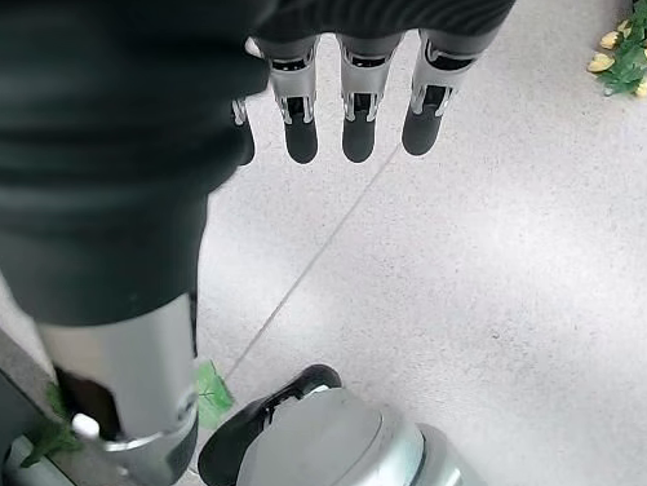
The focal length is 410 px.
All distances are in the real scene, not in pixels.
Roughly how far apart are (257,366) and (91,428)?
1.365ft

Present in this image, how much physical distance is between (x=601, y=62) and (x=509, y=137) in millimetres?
144

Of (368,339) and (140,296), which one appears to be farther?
(368,339)

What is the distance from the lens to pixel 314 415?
20.4cm

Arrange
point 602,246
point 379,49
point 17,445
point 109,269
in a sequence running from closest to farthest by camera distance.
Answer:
1. point 109,269
2. point 379,49
3. point 17,445
4. point 602,246

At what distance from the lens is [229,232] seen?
1.690ft

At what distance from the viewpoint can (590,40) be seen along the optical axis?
1.805 feet

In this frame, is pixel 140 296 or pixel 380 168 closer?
pixel 140 296

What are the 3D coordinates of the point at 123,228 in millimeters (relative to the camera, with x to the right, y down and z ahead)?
(-28, -2, 55)

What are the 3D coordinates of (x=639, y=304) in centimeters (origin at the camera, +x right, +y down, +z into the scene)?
(35.9, 7.0, 48.1)

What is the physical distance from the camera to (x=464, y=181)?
51.8cm

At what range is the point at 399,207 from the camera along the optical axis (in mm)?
514

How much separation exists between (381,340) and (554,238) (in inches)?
9.39

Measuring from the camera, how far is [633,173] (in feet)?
1.679

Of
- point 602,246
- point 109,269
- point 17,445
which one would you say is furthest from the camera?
point 602,246

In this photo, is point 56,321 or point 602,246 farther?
point 602,246

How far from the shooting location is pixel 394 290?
1.615 feet

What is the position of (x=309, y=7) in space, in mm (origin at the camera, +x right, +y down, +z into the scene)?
(-3, -44, 77)

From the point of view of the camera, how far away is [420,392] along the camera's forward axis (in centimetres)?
46.6

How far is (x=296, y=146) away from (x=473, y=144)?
40.4 centimetres

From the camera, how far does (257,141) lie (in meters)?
0.542

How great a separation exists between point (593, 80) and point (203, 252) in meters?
0.539

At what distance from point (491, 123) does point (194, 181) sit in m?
0.545
